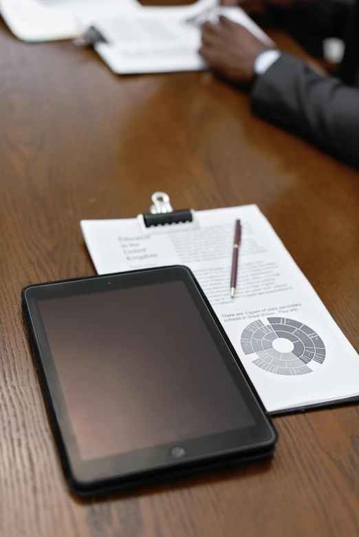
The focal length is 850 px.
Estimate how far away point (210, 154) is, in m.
1.12
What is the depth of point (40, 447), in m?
0.71
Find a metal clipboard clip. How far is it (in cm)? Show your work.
Position in the image: (166, 217)
Endpoints: (138, 215), (197, 219)
Size in the image = sqrt((197 - 138)^2 + (219 - 215)^2) = 59 px
Real size ≈ 6.6 cm
Distance from the camera = focal length * real size / size in the image = 850 * 6.6 / 59 = 95.1 cm
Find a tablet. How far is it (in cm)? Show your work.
Position in the image: (139, 380)
Endpoints: (28, 287), (238, 460)
Size in the image = sqrt((238 - 28)^2 + (460 - 287)^2) = 272 px
Real size ≈ 23.6 cm
Distance from the camera = focal length * real size / size in the image = 850 * 23.6 / 272 = 73.8 cm
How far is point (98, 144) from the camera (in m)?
1.11
